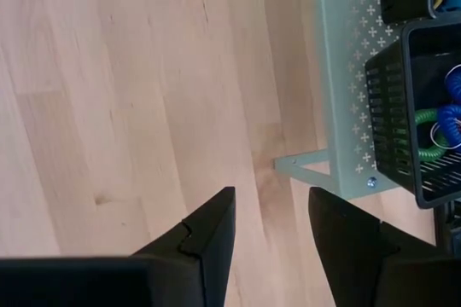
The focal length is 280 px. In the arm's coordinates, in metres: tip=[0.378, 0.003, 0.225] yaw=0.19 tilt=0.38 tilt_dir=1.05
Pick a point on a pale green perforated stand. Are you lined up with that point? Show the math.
Pale green perforated stand: pixel (344, 101)
Going straight down, the gripper lands at: (209, 152)
Error right in the picture ≈ 0.086 m
Error up in the picture ≈ 0.050 m
Picture right, in the arm's axes = (cos(yaw), sin(yaw)) = (cos(0.19), sin(0.19)) = (0.982, 0.189)
Picture up, in the arm's axes = (-sin(yaw), cos(yaw)) = (-0.189, 0.982)
Move = error right · picture right + error up · picture up = 0.086 · (0.982, 0.189) + 0.050 · (-0.189, 0.982) = (0.075, 0.065) m
Goal = tip + move = (0.378, 0.003) + (0.075, 0.065) = (0.453, 0.068) m
Length of the move = √(0.075² + 0.065²) = 0.099 m
Lined up (within 0.02 m)? 0.099 ≥ 0.02, so no
